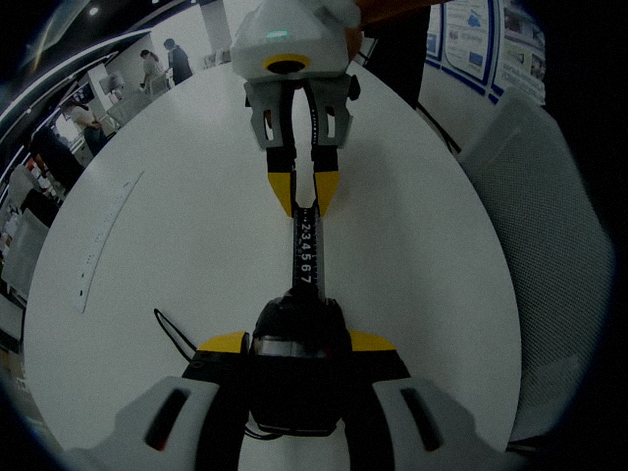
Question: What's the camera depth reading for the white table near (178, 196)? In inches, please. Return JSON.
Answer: {"estimate_in": 9.8}

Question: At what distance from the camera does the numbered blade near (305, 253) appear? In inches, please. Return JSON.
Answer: {"estimate_in": 7.1}

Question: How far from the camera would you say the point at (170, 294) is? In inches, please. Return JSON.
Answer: {"estimate_in": 6.8}

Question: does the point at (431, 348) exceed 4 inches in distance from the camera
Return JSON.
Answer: {"estimate": true}

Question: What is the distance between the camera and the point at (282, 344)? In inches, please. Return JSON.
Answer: {"estimate_in": 3.2}

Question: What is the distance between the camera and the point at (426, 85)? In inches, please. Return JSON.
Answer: {"estimate_in": 51.4}

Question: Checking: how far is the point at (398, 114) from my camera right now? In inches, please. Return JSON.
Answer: {"estimate_in": 13.6}

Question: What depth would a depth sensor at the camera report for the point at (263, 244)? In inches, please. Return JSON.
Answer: {"estimate_in": 7.8}

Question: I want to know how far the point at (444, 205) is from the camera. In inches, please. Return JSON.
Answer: {"estimate_in": 8.4}

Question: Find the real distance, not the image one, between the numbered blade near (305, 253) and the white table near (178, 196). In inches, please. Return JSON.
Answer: {"estimate_in": 8.1}

